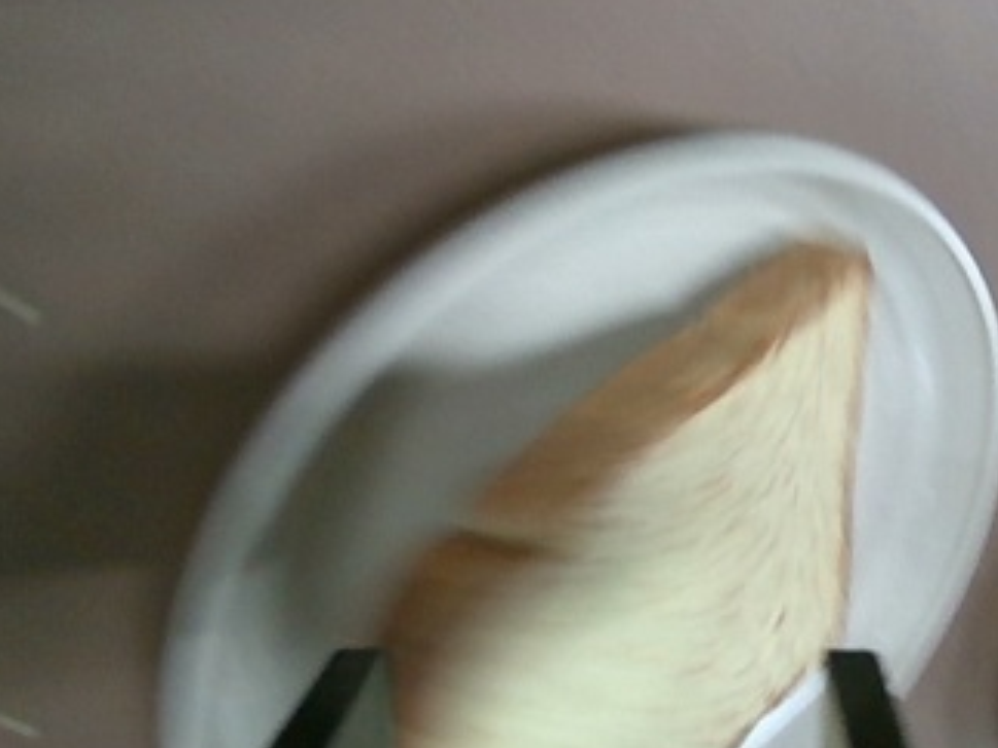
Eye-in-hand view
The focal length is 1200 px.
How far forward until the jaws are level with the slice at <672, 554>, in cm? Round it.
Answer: 6
